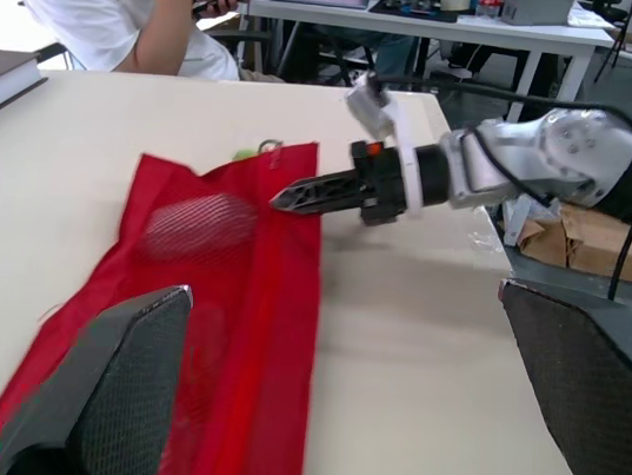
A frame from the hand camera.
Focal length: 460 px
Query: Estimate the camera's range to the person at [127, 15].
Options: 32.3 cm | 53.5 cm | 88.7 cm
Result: 88.7 cm
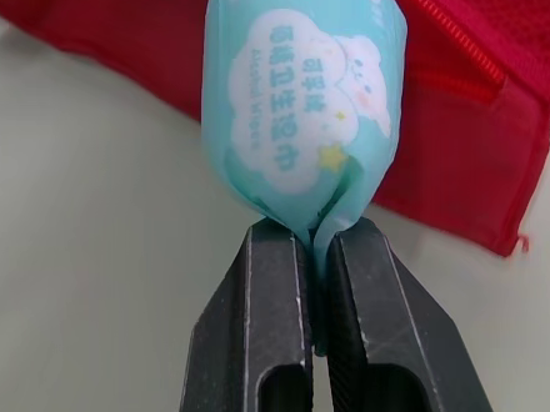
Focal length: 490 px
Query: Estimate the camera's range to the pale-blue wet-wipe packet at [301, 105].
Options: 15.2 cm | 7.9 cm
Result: 7.9 cm
